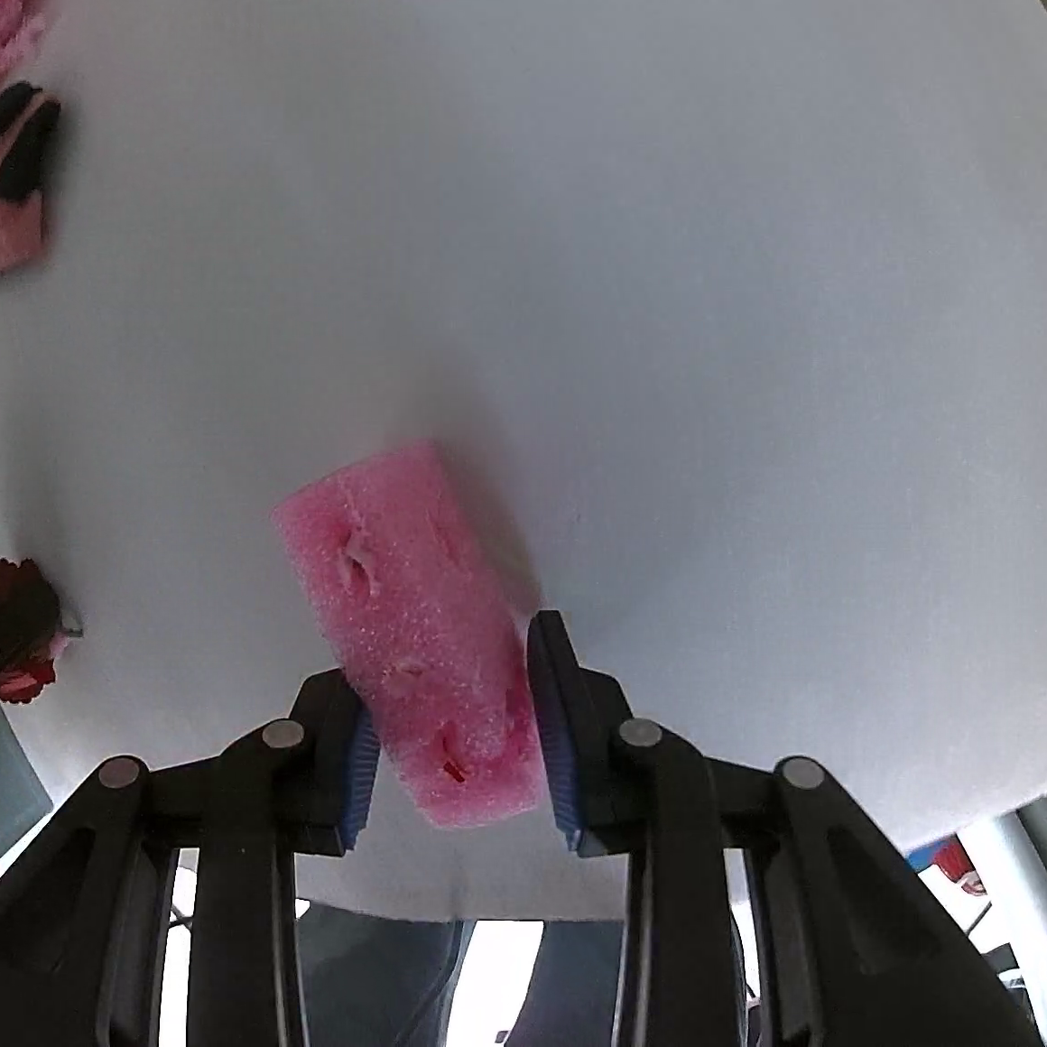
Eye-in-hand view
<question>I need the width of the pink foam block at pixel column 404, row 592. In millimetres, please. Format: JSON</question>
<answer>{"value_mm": 33}</answer>
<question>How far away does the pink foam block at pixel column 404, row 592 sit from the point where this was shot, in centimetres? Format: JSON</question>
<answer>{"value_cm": 9.4}</answer>
